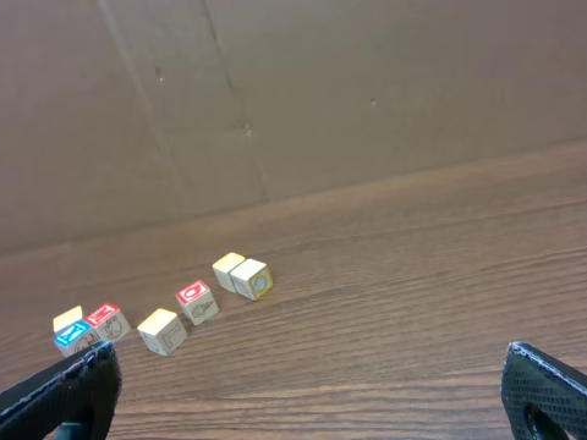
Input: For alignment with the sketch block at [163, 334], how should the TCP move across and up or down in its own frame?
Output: Move the gripper 14.2 cm to the left and 18.9 cm down.
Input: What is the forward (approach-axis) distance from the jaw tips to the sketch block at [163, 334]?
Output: Estimated 22.8 cm.
